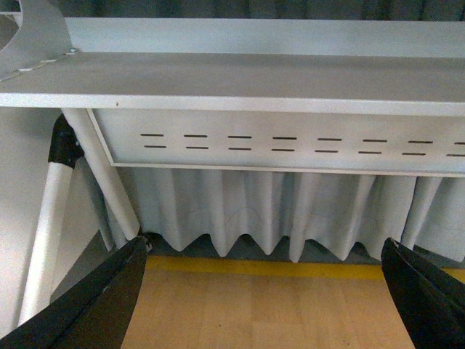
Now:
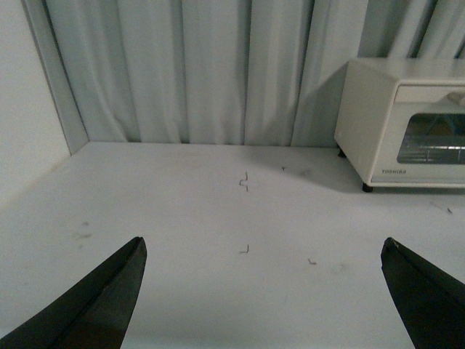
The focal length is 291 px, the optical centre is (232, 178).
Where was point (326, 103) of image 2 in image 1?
hidden
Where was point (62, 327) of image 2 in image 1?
on the gripper
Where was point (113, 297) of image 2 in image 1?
on the gripper
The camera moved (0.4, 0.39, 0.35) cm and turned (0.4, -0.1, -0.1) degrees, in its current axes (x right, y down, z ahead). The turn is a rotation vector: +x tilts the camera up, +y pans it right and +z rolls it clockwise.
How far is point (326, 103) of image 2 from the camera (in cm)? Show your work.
Same point in image 1: hidden, so can't triangulate
Depth by eye ≈ 63.5 cm
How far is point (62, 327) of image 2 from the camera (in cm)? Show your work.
Same point in image 1: it moves with the camera, so can't triangulate
Depth by eye ≈ 6.2 cm
